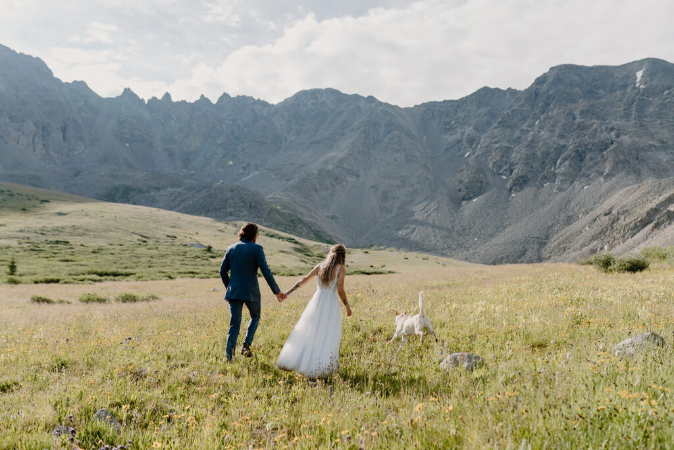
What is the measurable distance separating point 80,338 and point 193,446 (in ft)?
26.7

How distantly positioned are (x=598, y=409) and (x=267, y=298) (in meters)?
22.2

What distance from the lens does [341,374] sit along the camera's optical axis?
6.79 metres

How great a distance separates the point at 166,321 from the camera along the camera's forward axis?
12750mm

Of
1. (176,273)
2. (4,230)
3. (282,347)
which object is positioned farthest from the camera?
(4,230)

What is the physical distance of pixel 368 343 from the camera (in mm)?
8906

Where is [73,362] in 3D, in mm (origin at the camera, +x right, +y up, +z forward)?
(-5656, -2937, 7387)

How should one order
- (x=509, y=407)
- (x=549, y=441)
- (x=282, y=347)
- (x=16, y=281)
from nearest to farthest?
(x=549, y=441) < (x=509, y=407) < (x=282, y=347) < (x=16, y=281)

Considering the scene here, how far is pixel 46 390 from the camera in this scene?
5707 millimetres

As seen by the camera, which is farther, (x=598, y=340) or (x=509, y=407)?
(x=598, y=340)

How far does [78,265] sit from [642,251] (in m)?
66.4

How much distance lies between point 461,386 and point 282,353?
143 inches

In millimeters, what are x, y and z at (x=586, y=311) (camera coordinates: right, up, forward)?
(6942, -2421, 9594)

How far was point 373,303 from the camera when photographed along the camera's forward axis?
15.4 metres

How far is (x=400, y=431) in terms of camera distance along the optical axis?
402 cm

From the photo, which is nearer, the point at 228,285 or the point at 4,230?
the point at 228,285

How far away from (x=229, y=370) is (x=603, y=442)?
19.7 ft

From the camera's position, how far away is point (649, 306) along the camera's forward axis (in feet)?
30.9

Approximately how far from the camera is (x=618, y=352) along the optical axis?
218 inches

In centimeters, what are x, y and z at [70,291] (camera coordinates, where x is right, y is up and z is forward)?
(-2292, -571, 2956)

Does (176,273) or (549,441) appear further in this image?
(176,273)

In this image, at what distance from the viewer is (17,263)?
43.6 m

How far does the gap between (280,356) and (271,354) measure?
1.07 metres
